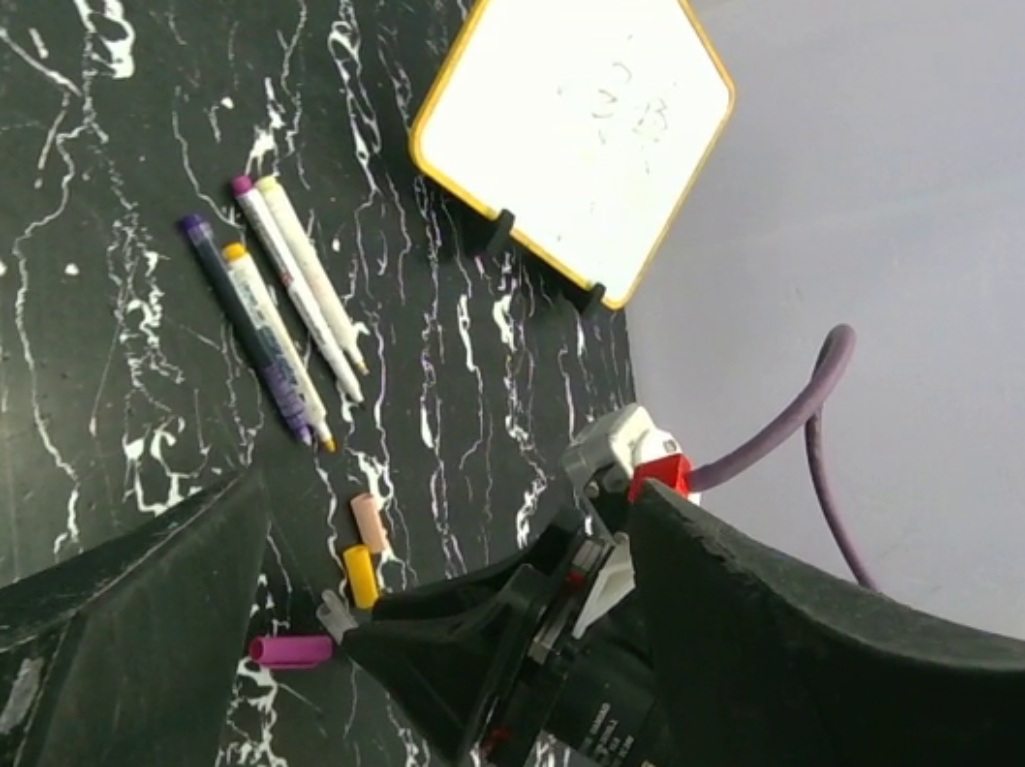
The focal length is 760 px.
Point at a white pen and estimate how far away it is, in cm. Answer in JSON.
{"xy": [248, 198], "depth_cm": 35.9}
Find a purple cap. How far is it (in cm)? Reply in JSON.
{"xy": [283, 653], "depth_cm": 34.0}
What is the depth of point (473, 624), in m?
0.30
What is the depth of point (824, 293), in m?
0.69
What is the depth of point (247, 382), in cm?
35.5
